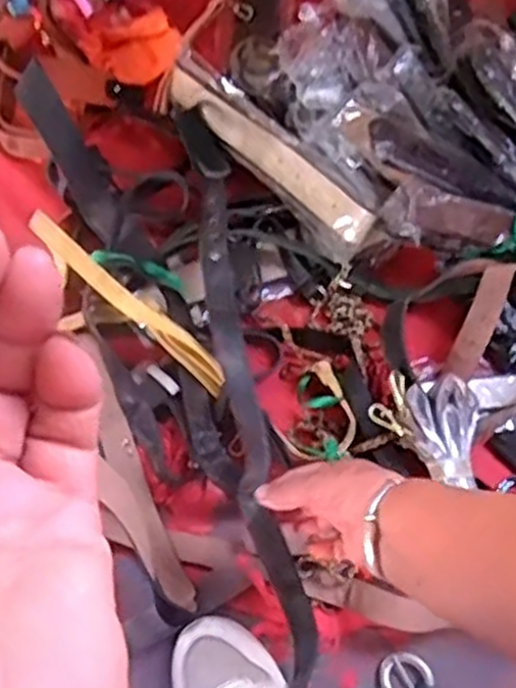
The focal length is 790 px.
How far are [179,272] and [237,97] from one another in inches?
6.73

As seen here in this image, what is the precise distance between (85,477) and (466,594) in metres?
0.28

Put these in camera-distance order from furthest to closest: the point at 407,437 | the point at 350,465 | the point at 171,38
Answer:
the point at 171,38, the point at 407,437, the point at 350,465

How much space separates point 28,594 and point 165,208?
27.61 inches

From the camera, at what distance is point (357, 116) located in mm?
711

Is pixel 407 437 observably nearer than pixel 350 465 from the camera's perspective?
No

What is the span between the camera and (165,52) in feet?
2.90

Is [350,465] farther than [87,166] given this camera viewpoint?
No

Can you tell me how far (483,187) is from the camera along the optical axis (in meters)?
0.76

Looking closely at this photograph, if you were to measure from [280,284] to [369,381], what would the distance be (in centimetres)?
13.5

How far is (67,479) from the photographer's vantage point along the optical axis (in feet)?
0.62

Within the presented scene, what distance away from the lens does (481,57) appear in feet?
2.49

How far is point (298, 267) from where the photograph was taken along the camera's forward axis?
2.532ft

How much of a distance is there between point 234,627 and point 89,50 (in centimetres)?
60.0

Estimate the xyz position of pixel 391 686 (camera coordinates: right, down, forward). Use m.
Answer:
(0.116, 0.298, 0.648)

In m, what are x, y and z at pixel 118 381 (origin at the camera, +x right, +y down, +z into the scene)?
(-0.121, 0.037, 0.702)

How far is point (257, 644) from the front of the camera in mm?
643

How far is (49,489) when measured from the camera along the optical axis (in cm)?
18.4

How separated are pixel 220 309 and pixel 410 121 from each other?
0.738 ft

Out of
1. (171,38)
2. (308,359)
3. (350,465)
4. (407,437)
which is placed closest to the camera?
(350,465)

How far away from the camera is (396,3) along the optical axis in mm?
704

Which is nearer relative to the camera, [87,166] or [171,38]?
[87,166]

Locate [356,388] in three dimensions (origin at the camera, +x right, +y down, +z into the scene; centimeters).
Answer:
(9.1, 4.4, 72.5)
